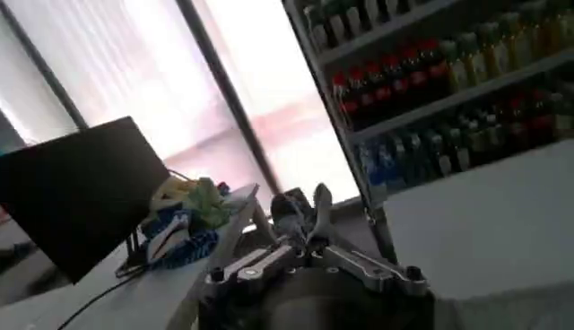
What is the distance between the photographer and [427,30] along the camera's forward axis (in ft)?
4.55

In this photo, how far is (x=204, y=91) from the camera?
2.05m

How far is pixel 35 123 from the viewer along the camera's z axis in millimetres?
2308

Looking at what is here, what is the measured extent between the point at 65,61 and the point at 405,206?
257.2cm

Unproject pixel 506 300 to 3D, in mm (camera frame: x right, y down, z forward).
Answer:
(222, 134, 299)

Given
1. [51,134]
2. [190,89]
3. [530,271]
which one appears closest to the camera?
[530,271]

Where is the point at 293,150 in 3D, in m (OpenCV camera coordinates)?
(0.040, -0.130, 2.076)

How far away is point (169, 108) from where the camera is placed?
7.022 ft

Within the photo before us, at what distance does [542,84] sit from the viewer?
1.25 m

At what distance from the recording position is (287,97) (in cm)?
194.1

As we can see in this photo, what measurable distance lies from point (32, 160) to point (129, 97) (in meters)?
1.70

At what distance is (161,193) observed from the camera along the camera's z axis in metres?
0.93

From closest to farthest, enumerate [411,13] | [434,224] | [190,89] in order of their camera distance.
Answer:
[434,224], [411,13], [190,89]

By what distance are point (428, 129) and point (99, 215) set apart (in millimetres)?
1322

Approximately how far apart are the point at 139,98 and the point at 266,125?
97.1 cm

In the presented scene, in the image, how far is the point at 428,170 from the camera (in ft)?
4.28

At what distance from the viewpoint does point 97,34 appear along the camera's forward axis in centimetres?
200.6

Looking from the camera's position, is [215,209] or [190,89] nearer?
[215,209]

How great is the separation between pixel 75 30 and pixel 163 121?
827 mm

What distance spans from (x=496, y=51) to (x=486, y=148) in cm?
37.6

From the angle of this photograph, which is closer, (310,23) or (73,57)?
(310,23)

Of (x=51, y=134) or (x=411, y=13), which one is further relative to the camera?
(x=51, y=134)

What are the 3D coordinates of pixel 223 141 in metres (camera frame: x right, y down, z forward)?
(-0.470, -0.202, 2.170)
